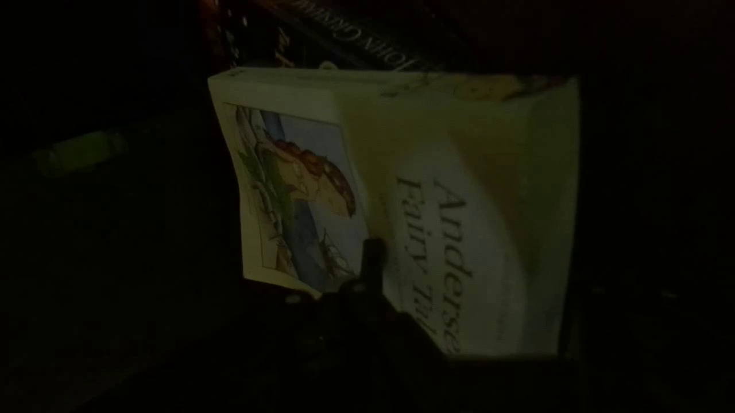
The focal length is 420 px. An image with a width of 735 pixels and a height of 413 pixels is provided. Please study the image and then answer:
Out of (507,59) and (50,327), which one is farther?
(50,327)

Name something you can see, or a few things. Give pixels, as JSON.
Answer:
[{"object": "darker book", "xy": [367, 36]}]

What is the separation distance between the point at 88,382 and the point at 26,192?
0.406ft

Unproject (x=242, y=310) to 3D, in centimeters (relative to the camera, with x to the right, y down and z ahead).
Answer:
(-9.5, 7.6, 31.4)

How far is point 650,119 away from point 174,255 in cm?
28.2

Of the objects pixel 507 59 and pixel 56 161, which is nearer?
pixel 507 59

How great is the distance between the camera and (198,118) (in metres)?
0.305

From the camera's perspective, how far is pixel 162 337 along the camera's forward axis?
28.8 cm

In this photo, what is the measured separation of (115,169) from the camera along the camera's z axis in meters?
0.276

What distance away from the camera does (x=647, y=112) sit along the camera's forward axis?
0.125 m

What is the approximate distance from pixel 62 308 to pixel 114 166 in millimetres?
94

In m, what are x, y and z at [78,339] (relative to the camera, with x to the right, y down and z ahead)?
(-0.183, 0.082, 0.265)

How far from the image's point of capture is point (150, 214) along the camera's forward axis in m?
0.286

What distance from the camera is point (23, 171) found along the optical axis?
0.827ft

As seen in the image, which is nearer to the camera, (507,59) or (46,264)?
(507,59)

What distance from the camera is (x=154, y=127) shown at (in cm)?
29.0

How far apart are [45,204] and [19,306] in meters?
0.062

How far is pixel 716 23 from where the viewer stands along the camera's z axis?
0.106m
